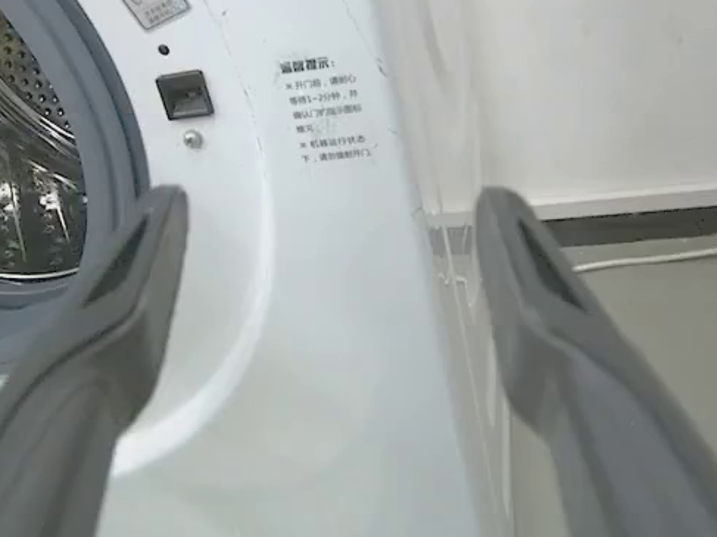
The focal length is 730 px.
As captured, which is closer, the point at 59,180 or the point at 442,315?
the point at 442,315

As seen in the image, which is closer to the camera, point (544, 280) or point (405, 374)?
point (544, 280)

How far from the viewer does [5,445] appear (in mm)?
70

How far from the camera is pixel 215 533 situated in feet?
1.576

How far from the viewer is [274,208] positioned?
0.319 meters

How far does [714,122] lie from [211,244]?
2.177 ft

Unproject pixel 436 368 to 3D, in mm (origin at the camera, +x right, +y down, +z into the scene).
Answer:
(37, 47, 360)

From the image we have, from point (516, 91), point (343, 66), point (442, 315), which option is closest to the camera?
point (343, 66)

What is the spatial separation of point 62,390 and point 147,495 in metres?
0.424

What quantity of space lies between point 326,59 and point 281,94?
24mm

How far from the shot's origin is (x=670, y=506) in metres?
0.068

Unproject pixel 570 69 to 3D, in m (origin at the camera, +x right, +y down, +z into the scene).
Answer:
(0.235, -0.223, 0.793)

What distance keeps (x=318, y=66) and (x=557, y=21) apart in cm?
57.1

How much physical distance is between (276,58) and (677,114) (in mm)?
665

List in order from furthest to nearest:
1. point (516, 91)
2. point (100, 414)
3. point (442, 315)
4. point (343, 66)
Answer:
point (516, 91) → point (442, 315) → point (343, 66) → point (100, 414)

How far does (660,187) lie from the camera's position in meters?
0.864

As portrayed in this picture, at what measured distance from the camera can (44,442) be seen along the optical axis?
0.070 metres

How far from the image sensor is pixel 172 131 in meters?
0.327

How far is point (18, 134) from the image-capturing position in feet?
1.583

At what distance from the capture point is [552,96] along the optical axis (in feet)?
2.675

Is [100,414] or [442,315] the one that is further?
[442,315]

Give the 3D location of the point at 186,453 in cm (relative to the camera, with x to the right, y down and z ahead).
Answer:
(-10.2, 10.7, 43.3)

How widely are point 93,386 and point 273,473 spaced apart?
369mm
